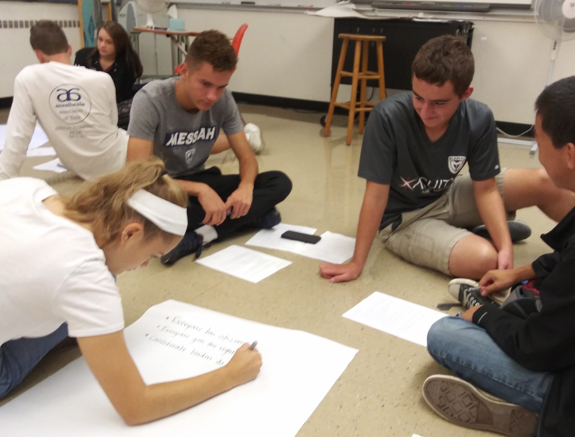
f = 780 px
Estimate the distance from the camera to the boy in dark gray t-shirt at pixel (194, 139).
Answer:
2.92 m
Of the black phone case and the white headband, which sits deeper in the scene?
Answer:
the black phone case
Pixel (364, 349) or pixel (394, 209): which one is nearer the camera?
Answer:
pixel (364, 349)
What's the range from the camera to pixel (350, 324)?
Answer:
2.44 m
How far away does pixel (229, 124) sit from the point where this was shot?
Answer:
3.04 m
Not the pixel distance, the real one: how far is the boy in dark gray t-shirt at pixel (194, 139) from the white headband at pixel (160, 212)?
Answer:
0.99 m
